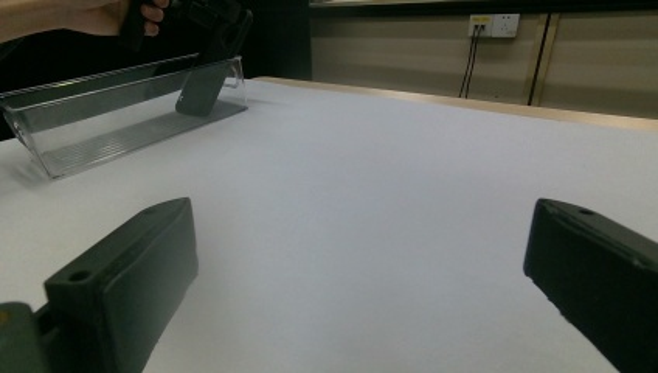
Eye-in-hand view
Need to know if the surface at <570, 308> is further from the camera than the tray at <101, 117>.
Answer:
Nope.
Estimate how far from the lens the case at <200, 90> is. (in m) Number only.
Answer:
0.423
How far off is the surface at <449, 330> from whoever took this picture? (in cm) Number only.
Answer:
16.5
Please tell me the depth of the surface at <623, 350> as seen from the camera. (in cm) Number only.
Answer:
6.5
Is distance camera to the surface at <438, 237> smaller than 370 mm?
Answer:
Yep.
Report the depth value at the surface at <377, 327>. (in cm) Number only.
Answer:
16.9
